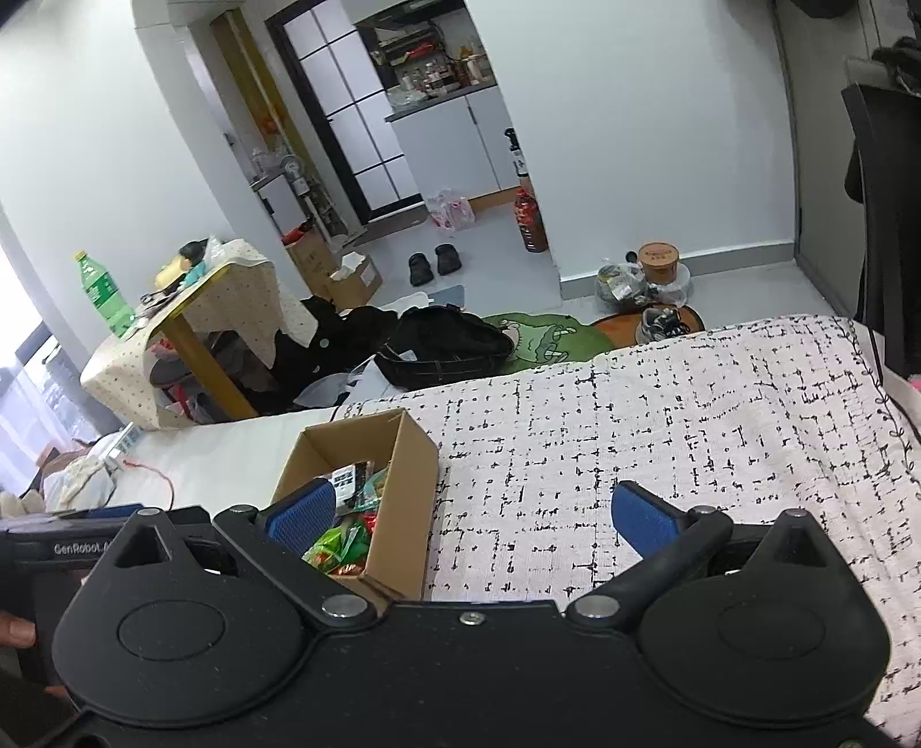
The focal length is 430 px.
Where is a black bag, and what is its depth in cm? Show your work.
Location: (433, 346)
Opposite edges: (376, 356), (502, 333)
Size in the image = √((502 − 376)² + (356 − 333)²) = 128 px
Real size ≈ 38.4 cm
Depth = focal length × real size ÷ size in the image = 430 × 38.4 ÷ 128 = 129.0 cm
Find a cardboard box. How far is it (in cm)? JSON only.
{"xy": [353, 292], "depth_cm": 198.1}
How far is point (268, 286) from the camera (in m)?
1.007
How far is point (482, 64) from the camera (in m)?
1.959
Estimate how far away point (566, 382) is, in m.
0.524
